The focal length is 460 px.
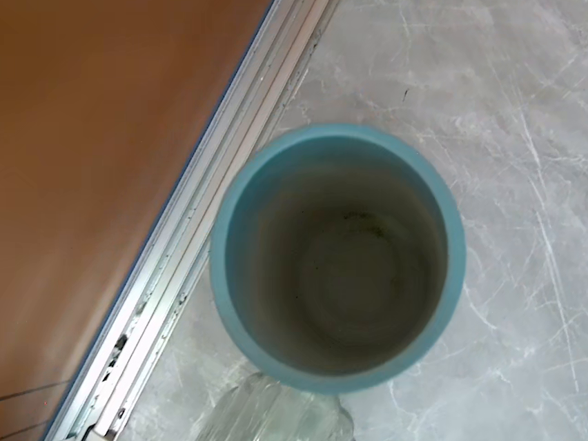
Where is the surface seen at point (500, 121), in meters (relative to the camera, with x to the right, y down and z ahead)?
(0.154, -0.068, 0.336)

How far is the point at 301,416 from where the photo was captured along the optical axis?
328 mm

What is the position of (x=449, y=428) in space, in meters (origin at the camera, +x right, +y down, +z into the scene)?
(0.109, 0.136, 0.310)

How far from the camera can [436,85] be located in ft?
1.142

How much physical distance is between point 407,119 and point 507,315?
15.2cm

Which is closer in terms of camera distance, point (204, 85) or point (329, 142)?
point (329, 142)

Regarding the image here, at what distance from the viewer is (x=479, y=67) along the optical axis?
1.130 feet

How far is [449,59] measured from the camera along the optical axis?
34.9 cm

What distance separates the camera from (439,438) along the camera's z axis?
310 mm

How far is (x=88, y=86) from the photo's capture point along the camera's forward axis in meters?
0.276

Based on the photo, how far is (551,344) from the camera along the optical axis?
30.7 cm

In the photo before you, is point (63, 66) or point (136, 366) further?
point (136, 366)

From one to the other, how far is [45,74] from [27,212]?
0.076 meters

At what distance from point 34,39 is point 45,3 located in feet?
0.054

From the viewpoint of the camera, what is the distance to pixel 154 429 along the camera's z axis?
1.128 feet

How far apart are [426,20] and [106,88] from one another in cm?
23.5

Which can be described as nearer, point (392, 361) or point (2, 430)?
point (392, 361)

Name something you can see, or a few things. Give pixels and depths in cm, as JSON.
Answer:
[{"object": "blue vase", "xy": [454, 265], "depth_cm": 12.2}]
